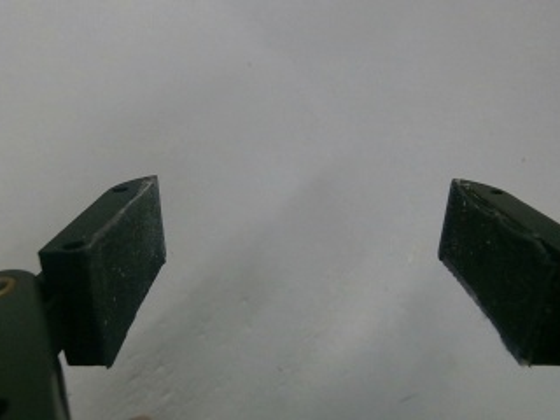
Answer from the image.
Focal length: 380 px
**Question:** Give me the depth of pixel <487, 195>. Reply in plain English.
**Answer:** From the lens, pixel <487, 195> is about 9 cm away.

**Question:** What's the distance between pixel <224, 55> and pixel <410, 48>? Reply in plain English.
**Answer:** The direct distance between pixel <224, 55> and pixel <410, 48> works out to 10 cm.

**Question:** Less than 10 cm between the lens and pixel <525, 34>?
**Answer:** no

